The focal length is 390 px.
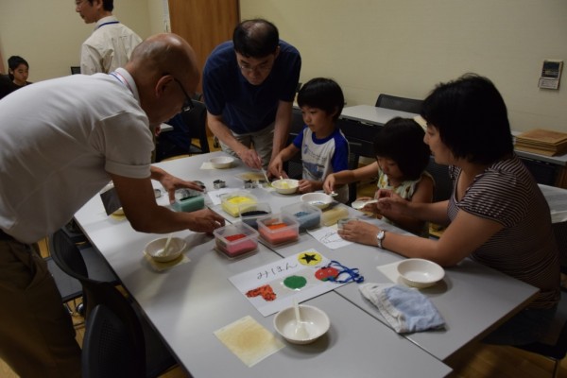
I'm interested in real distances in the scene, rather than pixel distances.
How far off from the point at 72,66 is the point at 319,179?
5.39 m

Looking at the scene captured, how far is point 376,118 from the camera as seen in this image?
3482 millimetres

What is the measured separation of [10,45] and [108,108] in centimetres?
579

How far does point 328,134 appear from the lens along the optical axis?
224cm

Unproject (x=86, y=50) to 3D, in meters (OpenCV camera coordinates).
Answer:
(-1.62, -1.14, 3.18)

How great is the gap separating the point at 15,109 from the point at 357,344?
1.12 meters

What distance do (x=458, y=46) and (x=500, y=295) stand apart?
118 inches

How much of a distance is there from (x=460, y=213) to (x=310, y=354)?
66 cm

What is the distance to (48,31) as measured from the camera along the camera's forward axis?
5668 mm

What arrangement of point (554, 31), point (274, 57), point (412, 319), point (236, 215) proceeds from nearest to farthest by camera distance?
1. point (412, 319)
2. point (236, 215)
3. point (274, 57)
4. point (554, 31)

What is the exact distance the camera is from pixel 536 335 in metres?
1.36

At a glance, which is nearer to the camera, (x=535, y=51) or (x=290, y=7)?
(x=535, y=51)

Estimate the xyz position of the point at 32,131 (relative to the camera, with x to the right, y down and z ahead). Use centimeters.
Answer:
(-68, -16, 105)

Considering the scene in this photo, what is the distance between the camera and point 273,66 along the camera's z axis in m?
2.36

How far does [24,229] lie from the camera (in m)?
1.14

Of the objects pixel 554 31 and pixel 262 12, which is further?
pixel 262 12

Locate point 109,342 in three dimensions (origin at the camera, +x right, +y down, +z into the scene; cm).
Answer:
(-41, 36, 90)

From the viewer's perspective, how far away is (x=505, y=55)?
324 centimetres

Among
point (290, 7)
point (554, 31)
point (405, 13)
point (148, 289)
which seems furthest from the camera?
point (290, 7)

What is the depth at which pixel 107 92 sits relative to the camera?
1.11 meters

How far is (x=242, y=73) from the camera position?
7.33ft

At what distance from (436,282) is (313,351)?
0.46m

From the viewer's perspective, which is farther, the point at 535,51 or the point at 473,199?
the point at 535,51
